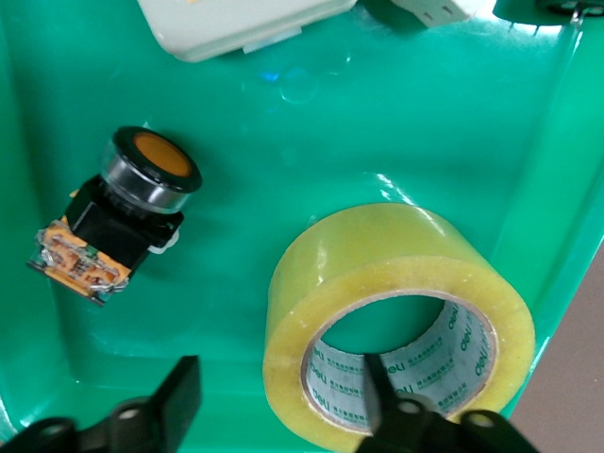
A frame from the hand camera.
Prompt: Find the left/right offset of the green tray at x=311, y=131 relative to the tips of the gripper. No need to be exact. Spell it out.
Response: Right: thirteen millimetres

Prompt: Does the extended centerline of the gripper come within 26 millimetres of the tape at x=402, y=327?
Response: No

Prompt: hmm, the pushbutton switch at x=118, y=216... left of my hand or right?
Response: Left

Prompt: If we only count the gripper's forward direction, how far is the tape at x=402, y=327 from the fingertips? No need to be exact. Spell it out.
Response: Thirty-seven millimetres

